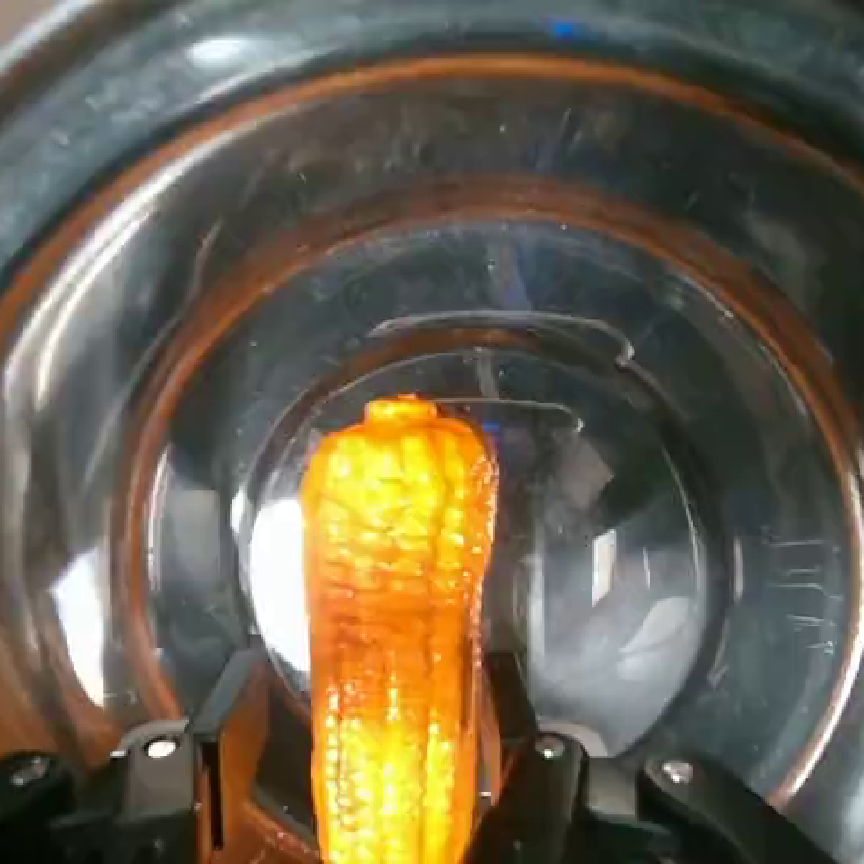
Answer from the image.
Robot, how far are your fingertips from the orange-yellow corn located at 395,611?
My estimate: 2.1 cm.
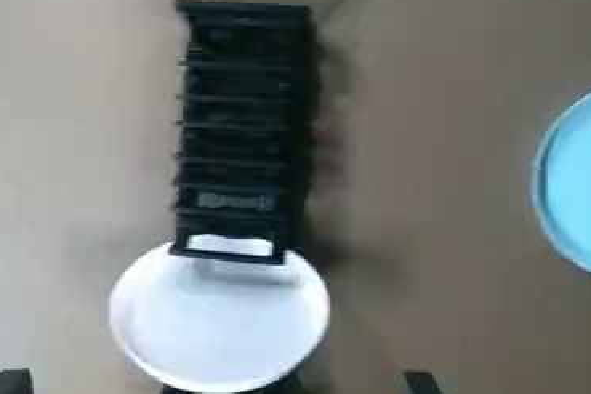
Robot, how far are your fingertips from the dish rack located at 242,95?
My estimate: 43.5 cm.
